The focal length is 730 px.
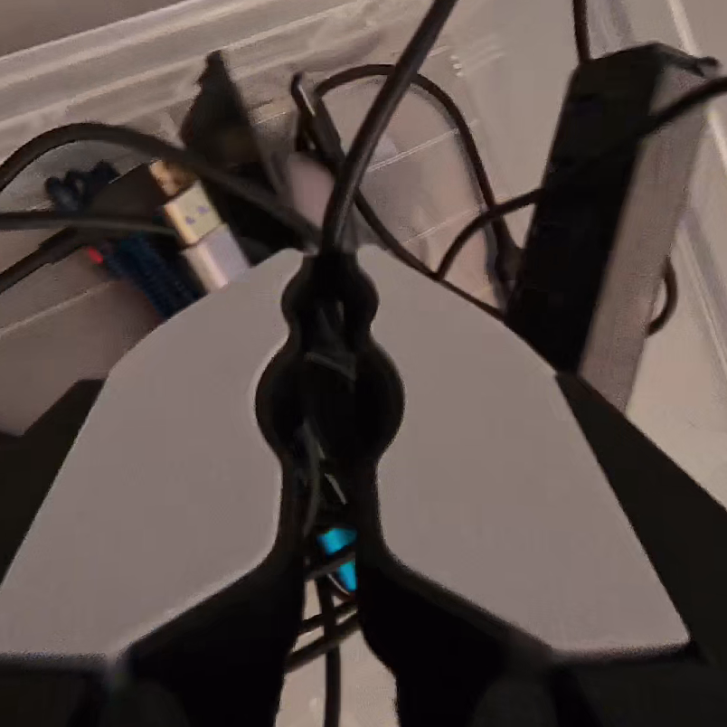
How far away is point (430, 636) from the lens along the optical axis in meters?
0.073

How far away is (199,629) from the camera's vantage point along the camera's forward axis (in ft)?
0.225

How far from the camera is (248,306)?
0.110 m

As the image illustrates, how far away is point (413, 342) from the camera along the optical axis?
104 millimetres

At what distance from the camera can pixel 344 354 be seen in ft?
0.678

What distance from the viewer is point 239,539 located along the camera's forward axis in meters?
0.076

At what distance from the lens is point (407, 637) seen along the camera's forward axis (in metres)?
0.075
